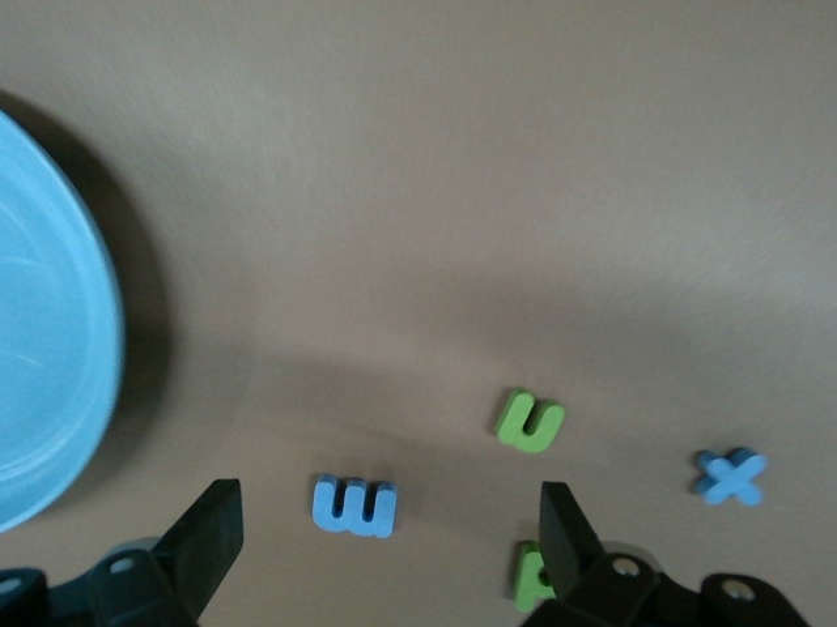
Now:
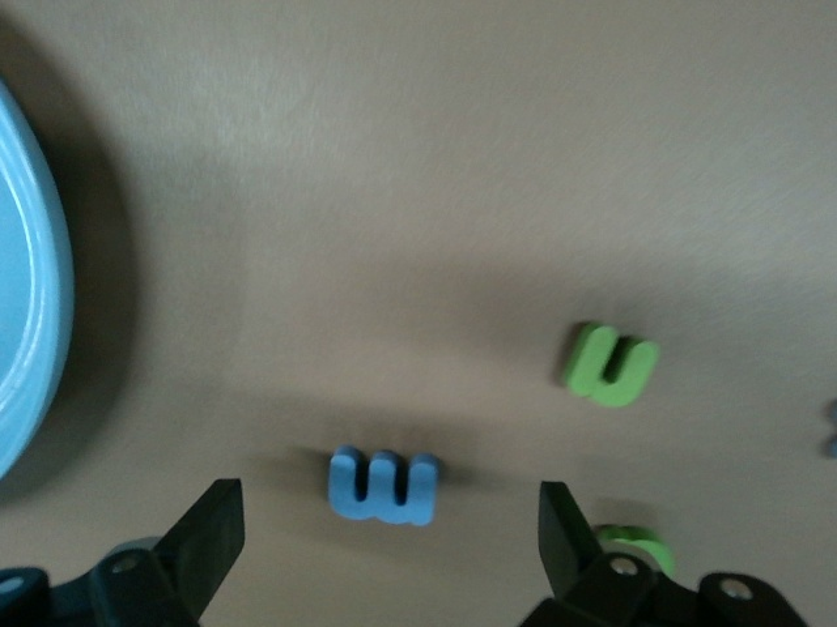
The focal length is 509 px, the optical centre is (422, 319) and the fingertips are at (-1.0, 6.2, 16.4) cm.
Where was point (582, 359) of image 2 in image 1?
[508, 416]
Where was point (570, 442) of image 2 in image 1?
[499, 477]
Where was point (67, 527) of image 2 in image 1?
[100, 532]
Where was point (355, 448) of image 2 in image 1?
[335, 476]
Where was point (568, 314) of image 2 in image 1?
[501, 379]
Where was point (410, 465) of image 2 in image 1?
[377, 490]
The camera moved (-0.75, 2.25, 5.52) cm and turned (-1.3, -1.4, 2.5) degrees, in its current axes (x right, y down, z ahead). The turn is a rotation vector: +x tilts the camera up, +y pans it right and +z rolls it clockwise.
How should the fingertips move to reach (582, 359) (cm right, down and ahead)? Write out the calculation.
Same point in image 1: (508, 416)
Lens distortion: small
Without the rotation = (508, 416) rotated by (1.3, 1.4, -2.5) degrees = (524, 400)
Disparity in x = 524 - 582 = -58 px
Pixels from centre = 524 - 422 = 102 px
Depth = (focal length * move right - pixels from centre * move ahead) / disparity = (509 * (-0.75) - 102 * 5.52) / (-58) = (-381.75 - 563.04) / (-58) = -944.79 / (-58) = 16.3 cm
Right of the camera = (x - centre x) * depth / focal length = (582 - 422) * 16.3 / 509 = 5.1 cm
Down from the camera = (y - centre y) * depth / focal length = (359 - 319) * 16.3 / 509 = 1.3 cm
From the fingertips = (right, down, depth) - fingertips = (5.1, 1.3, 16.3) - (-1.0, 6.2, 16.4) = (6.1, -4.9, -0.1) cm
Between the fingers? no
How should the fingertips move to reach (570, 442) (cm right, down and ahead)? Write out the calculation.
Same point in image 1: (499, 477)
Lens distortion: small
Without the rotation = (499, 477) rotated by (1.3, 1.4, -2.5) degrees = (518, 461)
Disparity in x = 518 - 570 = -52 px
Pixels from centre = 518 - 422 = 96 px
Depth = (focal length * move right - pixels from centre * move ahead) / disparity = (509 * (-0.75) - 96 * 5.52) / (-52) = (-381.75 - 529.92) / (-52) = -911.67 / (-52) = 17.5 cm
Right of the camera = (x - centre x) * depth / focal length = (570 - 422) * 17.5 / 509 = 5.1 cm
Down from the camera = (y - centre y) * depth / focal length = (442 - 319) * 17.5 / 509 = 4.2 cm
From the fingertips = (right, down, depth) - fingertips = (5.1, 4.2, 17.5) - (-1.0, 6.2, 16.4) = (6.1, -2.0, 1.1) cm
Between the fingers? no
